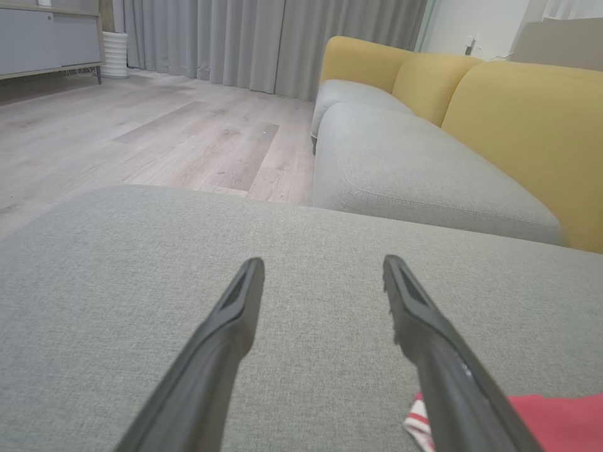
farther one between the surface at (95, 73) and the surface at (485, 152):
surface at (95, 73)
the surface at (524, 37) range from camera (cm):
149
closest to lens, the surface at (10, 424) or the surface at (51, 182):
surface at (10, 424)
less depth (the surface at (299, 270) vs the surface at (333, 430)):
surface at (333, 430)
